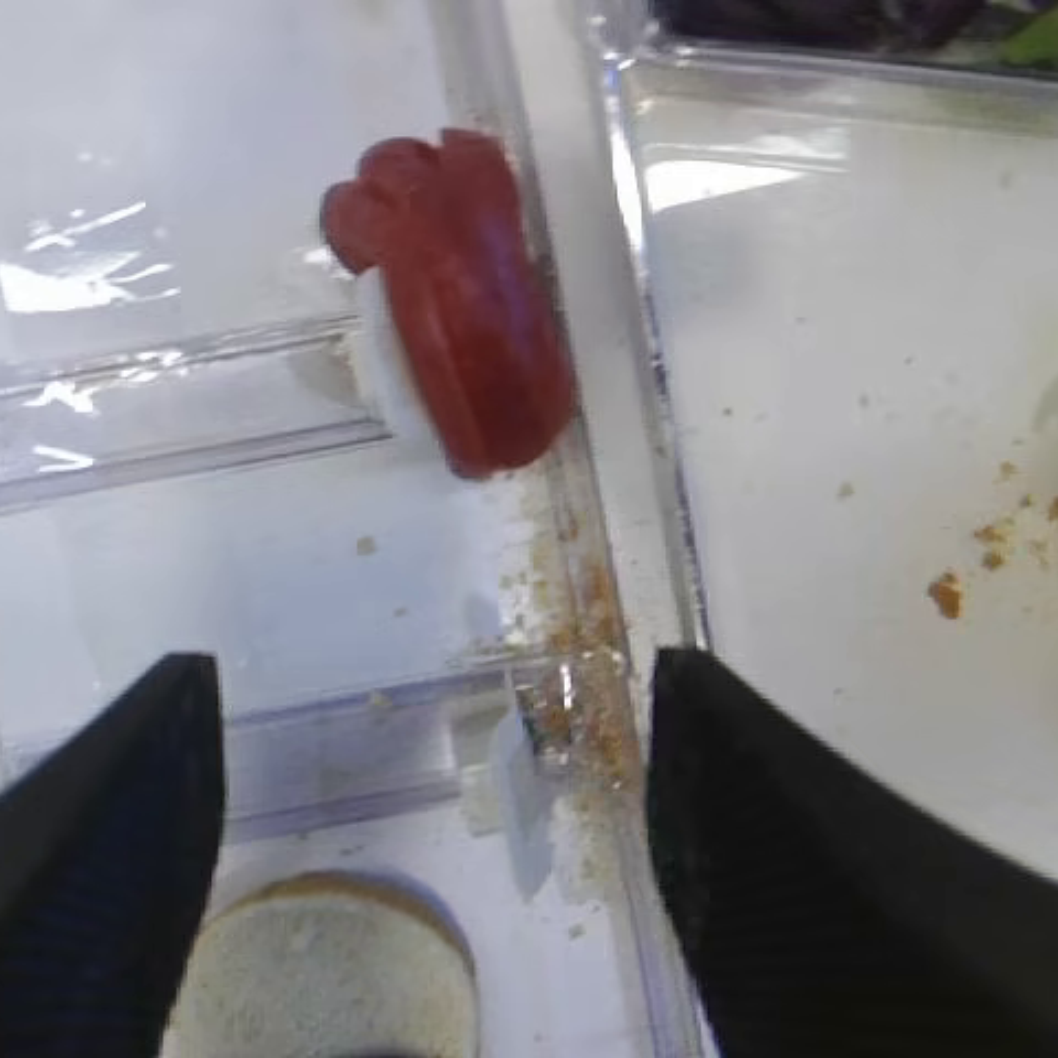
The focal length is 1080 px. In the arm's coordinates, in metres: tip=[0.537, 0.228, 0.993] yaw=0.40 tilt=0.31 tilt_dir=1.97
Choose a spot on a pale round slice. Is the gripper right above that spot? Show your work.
Pale round slice: pixel (327, 964)
Going straight down, the gripper lands at: (427, 542)
Offset right in the image ≈ -0.028 m
Offset up in the image ≈ -0.109 m
Image right, in the arm's axes = (cos(yaw), sin(yaw)) = (cos(0.40), sin(0.40)) = (0.921, 0.389)
Image up, in the arm's axes = (-sin(yaw), cos(yaw)) = (-0.389, 0.921)
Move = offset right · image right + offset up · image up = -0.028 · (0.921, 0.389) + (-0.109) · (-0.389, 0.921) = (0.017, -0.111) m
Target = tip + move = (0.537, 0.228) + (0.017, -0.111) = (0.554, 0.117) m
Length of the move = √(0.017² + (-0.111)²) = 0.112 m
Lined up (within 0.02 m)? 0.112 ≥ 0.02, so no
